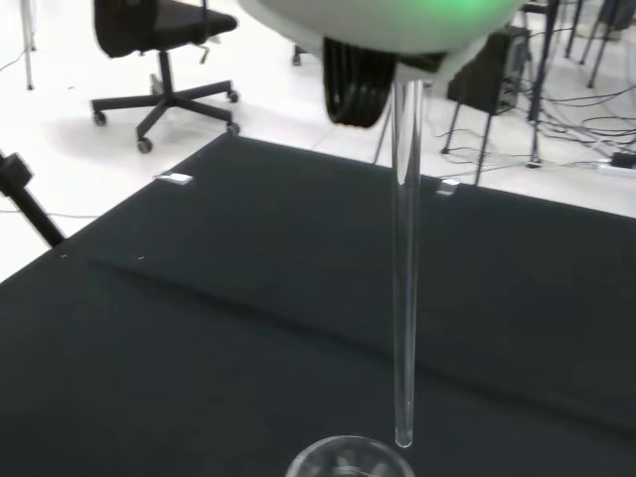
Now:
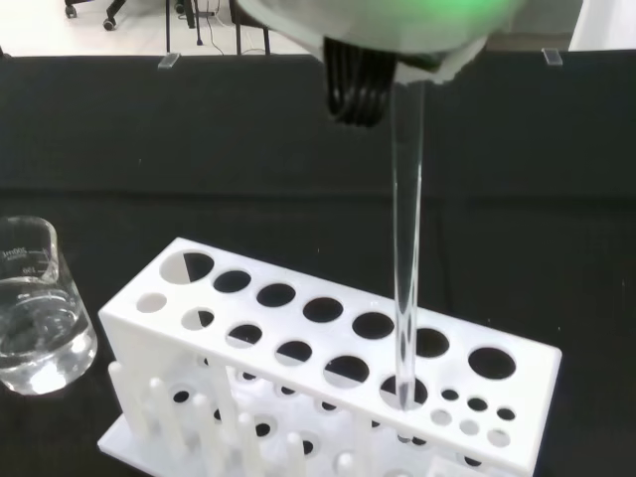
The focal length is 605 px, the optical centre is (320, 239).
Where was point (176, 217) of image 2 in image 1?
[476, 414]
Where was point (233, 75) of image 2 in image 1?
[521, 222]
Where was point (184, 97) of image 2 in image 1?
[469, 242]
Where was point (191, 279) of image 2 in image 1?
out of view
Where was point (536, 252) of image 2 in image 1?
out of view
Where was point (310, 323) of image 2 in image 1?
out of view
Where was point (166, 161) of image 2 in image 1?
[457, 327]
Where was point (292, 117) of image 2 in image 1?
[600, 301]
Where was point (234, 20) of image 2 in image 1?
[447, 97]
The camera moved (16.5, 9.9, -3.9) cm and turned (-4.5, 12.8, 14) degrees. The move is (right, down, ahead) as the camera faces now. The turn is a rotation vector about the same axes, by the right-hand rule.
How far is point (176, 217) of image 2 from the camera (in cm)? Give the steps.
Same point in image 1: (476, 414)
Lens distortion: small
Corrected for the turn = (476, 414) rotated by (4.5, -12.8, -14) degrees = (367, 334)
Parallax in x = 367 - 176 = 191 px
Pixels from centre = 367 - 320 = 47 px
Depth = (focal length * move right - pixels from centre * move ahead) / parallax = (605 * 16.5 - 47 * (-3.9)) / 191 = (9982.5 - (-183.3)) / 191 = 10165.8 / 191 = 53.2 cm
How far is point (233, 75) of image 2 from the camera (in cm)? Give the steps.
Same point in image 1: (521, 222)
Lens distortion: small
Corrected for the turn = (521, 222) rotated by (4.5, -12.8, -14) degrees = (366, 146)
Parallax in x = 366 - 233 = 133 px
Pixels from centre = 366 - 320 = 46 px
Depth = (focal length * move right - pixels from centre * move ahead) / parallax = (605 * 16.5 - 46 * (-3.9)) / 133 = (9982.5 - (-179.4)) / 133 = 10161.9 / 133 = 76.4 cm
